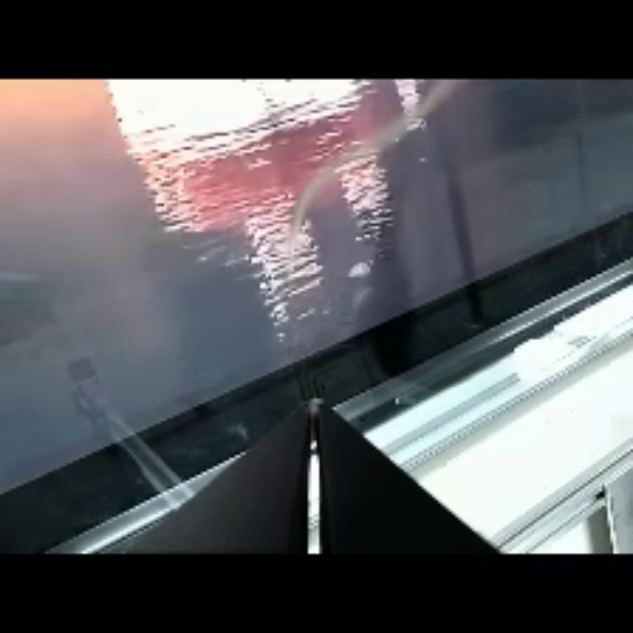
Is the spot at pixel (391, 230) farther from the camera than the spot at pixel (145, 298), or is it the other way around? Farther: the spot at pixel (391, 230)
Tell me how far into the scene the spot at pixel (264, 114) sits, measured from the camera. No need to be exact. Maybe 0.34 m.
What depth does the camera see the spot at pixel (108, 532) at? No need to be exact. Roughly 0.33 m from the viewpoint.
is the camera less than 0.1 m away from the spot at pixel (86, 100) No.
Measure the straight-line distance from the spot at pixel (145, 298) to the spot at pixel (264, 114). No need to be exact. About 0.11 m, straight-line.
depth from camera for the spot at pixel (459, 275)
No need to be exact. The camera is 0.43 m from the spot at pixel (459, 275).
